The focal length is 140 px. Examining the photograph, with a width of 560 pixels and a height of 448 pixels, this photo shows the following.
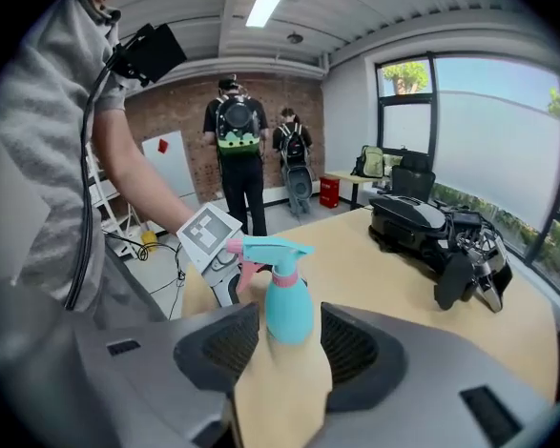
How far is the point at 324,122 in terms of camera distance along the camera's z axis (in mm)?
2584

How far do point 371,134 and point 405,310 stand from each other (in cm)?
259.8

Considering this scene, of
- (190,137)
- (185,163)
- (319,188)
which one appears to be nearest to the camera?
(185,163)

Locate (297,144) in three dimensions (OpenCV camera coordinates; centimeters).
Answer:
(22.3, -108.5, 182.6)

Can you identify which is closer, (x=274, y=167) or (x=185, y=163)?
(x=185, y=163)

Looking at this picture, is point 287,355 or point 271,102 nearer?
point 287,355

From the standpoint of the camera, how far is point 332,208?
262.0 centimetres

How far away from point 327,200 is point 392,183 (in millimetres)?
1275

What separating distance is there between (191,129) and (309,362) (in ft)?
9.400

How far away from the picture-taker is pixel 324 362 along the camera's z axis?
16.4 cm

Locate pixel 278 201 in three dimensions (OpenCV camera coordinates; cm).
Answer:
(-4.2, -46.9, 299.9)

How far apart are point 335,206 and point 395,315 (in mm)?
2647

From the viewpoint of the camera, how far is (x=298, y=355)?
0.595 feet

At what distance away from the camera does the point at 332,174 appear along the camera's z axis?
169.8 cm

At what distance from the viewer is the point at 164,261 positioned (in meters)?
1.655

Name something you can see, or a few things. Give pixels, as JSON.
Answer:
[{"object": "bottle", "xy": [286, 306]}]

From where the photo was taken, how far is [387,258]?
0.336m

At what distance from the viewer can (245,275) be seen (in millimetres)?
199
